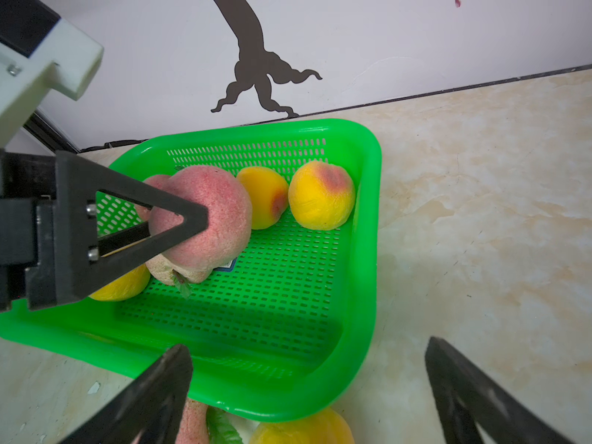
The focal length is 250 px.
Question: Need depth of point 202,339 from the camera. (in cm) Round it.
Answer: Somewhere near 28 cm.

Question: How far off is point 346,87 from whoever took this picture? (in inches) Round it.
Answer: It's roughly 19 in from the lens.

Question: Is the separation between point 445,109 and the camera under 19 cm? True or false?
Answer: false

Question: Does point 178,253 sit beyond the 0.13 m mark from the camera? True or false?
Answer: true

